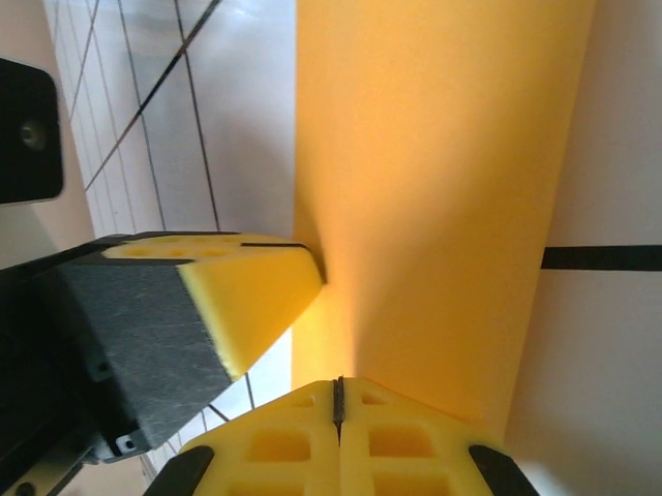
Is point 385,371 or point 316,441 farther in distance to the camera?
point 385,371

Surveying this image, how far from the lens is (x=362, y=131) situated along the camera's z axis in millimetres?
100

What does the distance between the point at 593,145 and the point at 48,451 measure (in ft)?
0.495

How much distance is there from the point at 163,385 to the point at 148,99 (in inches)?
7.99

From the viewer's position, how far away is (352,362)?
0.396 feet

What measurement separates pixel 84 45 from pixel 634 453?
1.603 feet

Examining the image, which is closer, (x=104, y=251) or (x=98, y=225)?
(x=104, y=251)

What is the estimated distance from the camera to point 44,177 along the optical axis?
0.132 m

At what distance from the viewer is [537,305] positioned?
7.6 cm

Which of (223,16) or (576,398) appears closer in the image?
(576,398)

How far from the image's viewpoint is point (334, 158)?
4.42 inches

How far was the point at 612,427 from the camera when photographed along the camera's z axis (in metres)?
0.069

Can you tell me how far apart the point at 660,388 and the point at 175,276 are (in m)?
0.101

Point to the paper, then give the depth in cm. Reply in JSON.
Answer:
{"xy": [445, 186], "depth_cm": 8.3}

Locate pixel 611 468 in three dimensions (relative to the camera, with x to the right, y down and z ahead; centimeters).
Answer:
(4.9, 3.8, 7.1)

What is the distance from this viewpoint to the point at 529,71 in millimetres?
67

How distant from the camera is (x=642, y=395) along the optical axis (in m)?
0.064

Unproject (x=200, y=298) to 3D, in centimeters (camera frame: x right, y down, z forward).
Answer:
(-3.4, 1.2, 10.5)
